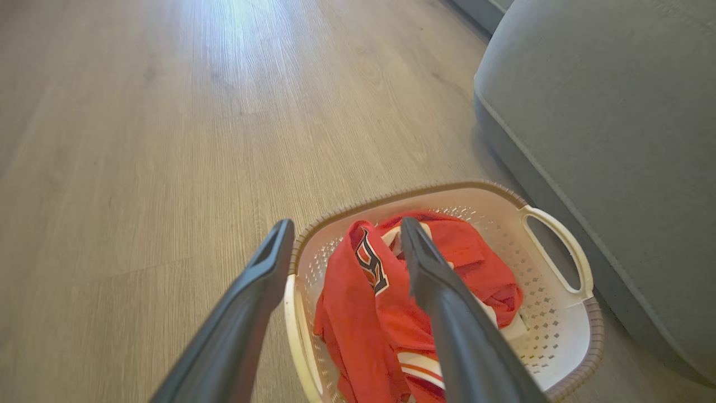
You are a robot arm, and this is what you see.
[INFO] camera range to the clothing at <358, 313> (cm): 25.6
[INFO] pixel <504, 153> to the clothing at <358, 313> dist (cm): 37.3
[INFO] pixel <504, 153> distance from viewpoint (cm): 46.1
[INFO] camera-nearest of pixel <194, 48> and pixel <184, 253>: pixel <184, 253>
